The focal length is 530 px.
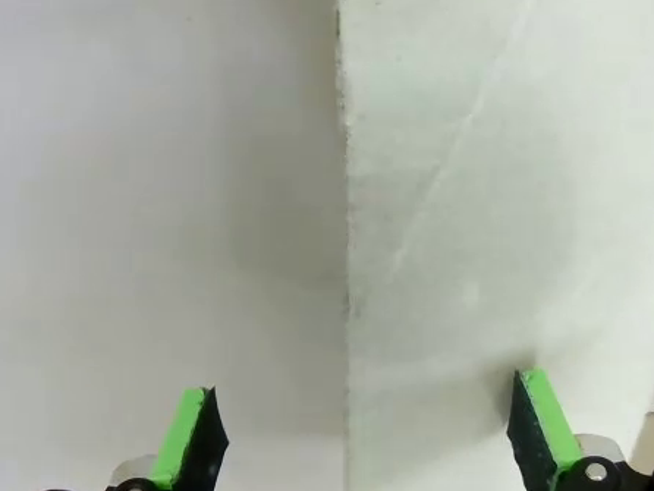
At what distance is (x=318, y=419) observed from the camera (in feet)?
0.977

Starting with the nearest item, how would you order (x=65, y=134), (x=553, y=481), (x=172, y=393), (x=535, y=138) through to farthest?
(x=553, y=481)
(x=535, y=138)
(x=65, y=134)
(x=172, y=393)

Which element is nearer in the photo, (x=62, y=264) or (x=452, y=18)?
(x=452, y=18)

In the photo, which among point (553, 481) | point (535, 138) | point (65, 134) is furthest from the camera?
point (65, 134)

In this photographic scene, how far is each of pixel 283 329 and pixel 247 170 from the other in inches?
3.38

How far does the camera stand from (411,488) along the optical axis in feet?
0.483

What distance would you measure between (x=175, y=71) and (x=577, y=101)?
0.588 ft

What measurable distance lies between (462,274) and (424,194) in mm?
23

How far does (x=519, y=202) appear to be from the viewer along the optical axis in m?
0.122

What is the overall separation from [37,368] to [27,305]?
0.044m

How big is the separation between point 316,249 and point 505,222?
147 mm

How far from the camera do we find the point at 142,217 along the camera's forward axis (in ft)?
0.837

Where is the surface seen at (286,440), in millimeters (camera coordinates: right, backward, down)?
(-24, -304, 117)

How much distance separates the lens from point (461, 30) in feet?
0.352

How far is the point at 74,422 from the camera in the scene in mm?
303

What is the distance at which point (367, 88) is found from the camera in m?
0.109

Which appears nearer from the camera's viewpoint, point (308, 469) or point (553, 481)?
point (553, 481)

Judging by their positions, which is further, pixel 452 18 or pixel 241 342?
pixel 241 342

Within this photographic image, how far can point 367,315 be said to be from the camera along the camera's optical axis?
12.9 cm

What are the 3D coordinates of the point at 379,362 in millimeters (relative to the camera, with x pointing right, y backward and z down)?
(14, -136, 31)

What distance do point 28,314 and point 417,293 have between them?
248mm

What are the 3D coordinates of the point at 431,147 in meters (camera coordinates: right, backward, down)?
(0.023, -0.115, -0.022)

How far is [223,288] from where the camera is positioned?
0.269 metres
